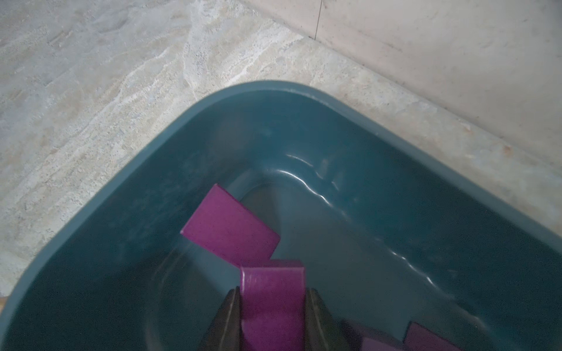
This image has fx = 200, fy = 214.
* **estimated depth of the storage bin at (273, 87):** 0.105 meters.
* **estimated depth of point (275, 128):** 0.131 meters.
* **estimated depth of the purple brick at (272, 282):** 0.082 meters.
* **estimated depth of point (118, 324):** 0.101 meters.
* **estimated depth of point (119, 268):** 0.100 meters.
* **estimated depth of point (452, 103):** 0.167 meters.
